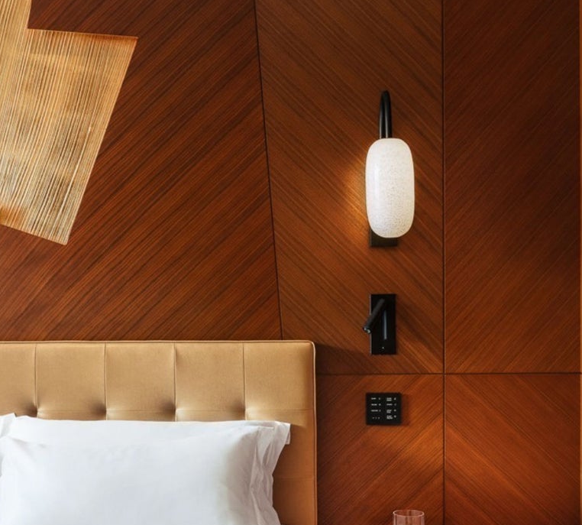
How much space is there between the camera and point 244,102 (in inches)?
108

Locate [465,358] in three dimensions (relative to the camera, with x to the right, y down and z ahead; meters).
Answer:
(0.59, 0.32, 2.70)

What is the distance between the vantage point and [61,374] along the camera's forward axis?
8.62ft

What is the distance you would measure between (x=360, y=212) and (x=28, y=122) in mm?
1180

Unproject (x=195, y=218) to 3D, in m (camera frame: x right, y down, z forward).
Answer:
(-0.33, -0.15, 2.73)

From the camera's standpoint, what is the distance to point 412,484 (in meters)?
2.67

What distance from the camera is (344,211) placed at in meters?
2.73

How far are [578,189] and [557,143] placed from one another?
173mm

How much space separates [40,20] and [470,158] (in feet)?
5.06

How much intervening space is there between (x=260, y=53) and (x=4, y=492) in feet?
5.33

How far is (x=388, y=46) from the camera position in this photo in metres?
2.74

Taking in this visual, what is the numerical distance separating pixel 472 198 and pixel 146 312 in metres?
1.17

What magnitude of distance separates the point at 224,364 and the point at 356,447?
0.52m

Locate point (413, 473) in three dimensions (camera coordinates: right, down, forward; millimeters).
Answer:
(409, 704, 2669)

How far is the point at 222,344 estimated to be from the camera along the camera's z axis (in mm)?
2645

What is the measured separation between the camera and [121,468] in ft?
7.46

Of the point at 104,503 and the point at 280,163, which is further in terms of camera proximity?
the point at 280,163

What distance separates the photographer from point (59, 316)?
2.71m

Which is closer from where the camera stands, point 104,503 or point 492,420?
point 104,503

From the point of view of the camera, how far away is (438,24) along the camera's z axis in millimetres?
2735
